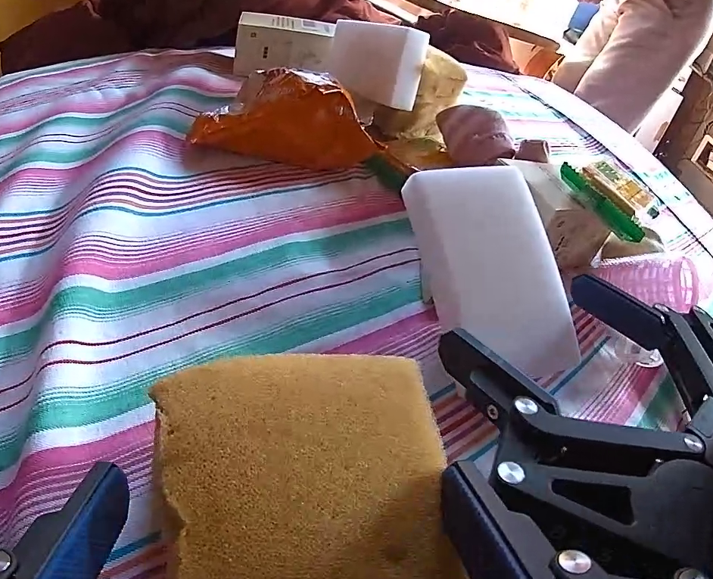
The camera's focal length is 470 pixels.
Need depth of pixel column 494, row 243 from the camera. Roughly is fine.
Roughly 20 cm
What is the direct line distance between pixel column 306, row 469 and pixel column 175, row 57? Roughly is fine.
Roughly 41 cm
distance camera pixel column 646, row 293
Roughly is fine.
Roughly 23 cm
